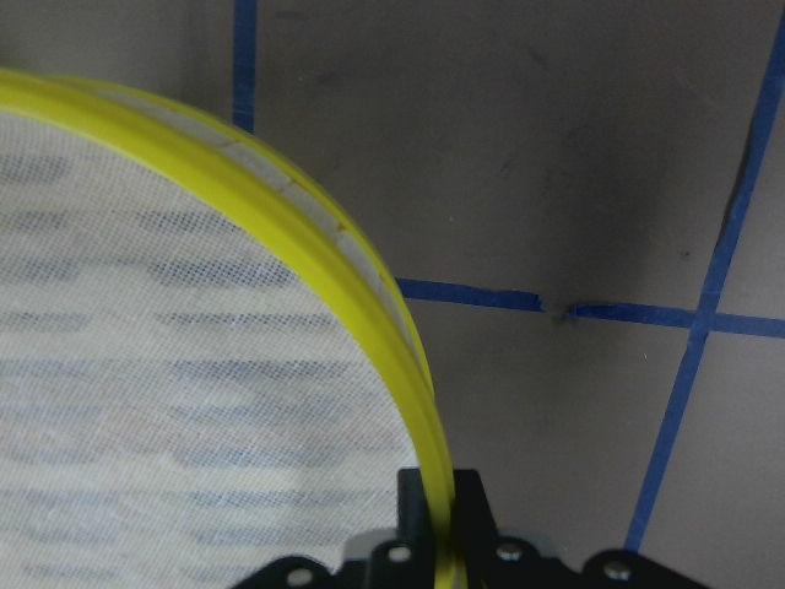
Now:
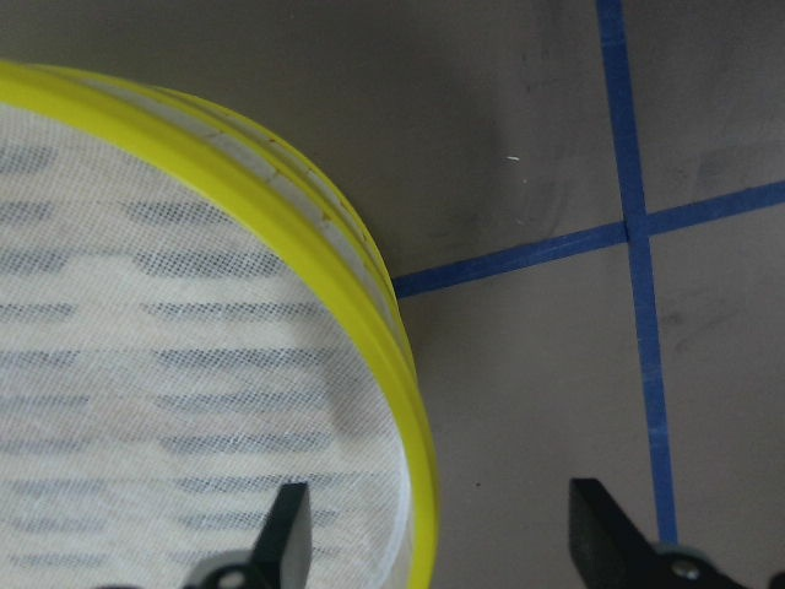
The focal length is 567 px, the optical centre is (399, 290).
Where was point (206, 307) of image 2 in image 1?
moved
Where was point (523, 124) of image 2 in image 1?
hidden
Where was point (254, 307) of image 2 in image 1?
moved
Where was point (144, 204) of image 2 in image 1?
moved
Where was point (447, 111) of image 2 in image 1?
hidden
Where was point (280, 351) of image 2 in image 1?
moved
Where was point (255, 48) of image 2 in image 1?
out of view
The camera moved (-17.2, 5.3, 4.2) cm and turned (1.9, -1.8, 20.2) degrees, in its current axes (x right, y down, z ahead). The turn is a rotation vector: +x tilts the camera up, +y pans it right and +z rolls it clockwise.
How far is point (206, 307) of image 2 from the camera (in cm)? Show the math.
Same point in image 1: it moved, so can't triangulate
Depth: about 15.6 cm
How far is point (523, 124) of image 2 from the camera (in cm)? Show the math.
Same point in image 1: hidden, so can't triangulate
Depth: about 23.1 cm
